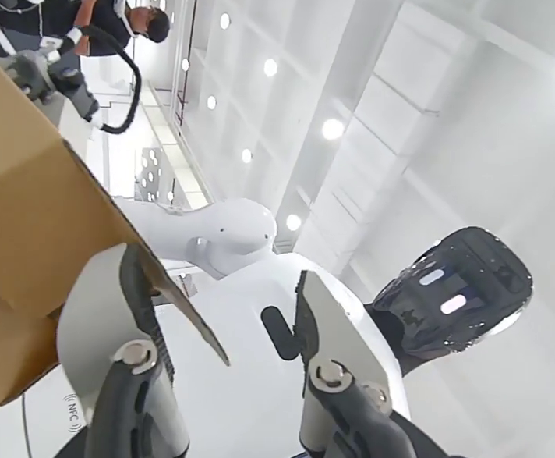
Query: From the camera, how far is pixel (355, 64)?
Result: 18 ft.
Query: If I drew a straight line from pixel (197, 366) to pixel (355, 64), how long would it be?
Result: 19 ft.
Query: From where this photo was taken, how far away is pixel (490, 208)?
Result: 14 ft.
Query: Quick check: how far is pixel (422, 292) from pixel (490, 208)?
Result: 14 ft.
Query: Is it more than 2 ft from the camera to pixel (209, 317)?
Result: No.
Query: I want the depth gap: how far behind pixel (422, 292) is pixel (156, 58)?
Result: 24 ft.
